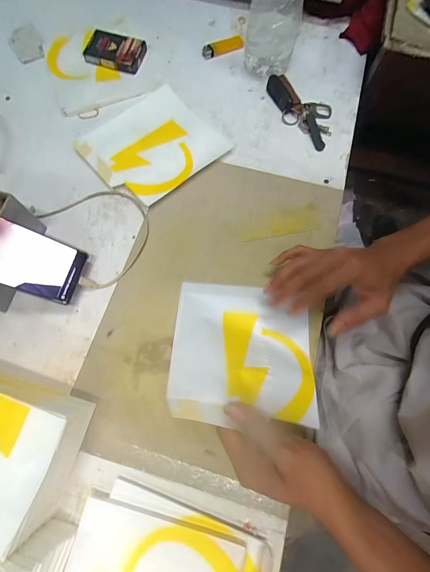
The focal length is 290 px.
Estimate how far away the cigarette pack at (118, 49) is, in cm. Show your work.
Opposite edges: (85, 45), (143, 59)
True size ≈ 10.8 cm
Size in the image = √((143 − 85)² + (59 − 45)²) = 60 px
Depth = focal length × true size / size in the image = 290 × 10.8 / 60 = 52.2 cm
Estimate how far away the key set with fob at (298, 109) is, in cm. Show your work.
Opposite edges: (267, 81), (330, 134)
True size ≈ 14.4 cm
Size in the image = √((330 − 267)² + (134 − 81)²) = 82 px
Depth = focal length × true size / size in the image = 290 × 14.4 / 82 = 50.9 cm
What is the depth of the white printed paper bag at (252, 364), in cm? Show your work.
Opposite edges: (167, 381), (315, 380)
True size ≈ 17.5 cm
Size in the image = √((315 − 167)² + (381 − 380)²) = 148 px
Depth = focal length × true size / size in the image = 290 × 17.5 / 148 = 34.3 cm
